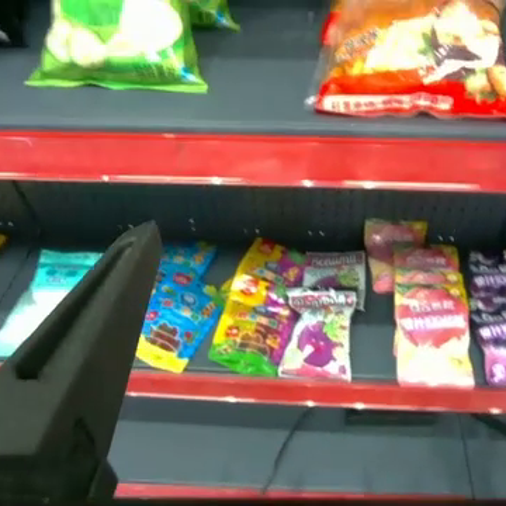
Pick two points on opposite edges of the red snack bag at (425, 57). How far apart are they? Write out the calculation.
Physical size ≈ 14.8 cm
Endpoints: (325, 54), (504, 60)
Apparent size = √((504 − 325)² + (60 − 54)²) = 179 px
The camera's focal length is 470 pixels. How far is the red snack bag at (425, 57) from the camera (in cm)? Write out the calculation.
Depth = focal length × physical size ÷ apparent size = 470 × 14.8 ÷ 179 = 38.9 cm
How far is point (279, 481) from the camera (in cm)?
95.8
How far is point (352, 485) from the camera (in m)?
0.956
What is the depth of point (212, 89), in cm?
43.1
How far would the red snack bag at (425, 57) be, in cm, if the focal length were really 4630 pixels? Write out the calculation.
Depth = focal length × physical size ÷ apparent size = 4630 × 14.8 ÷ 179 = 382.8 cm
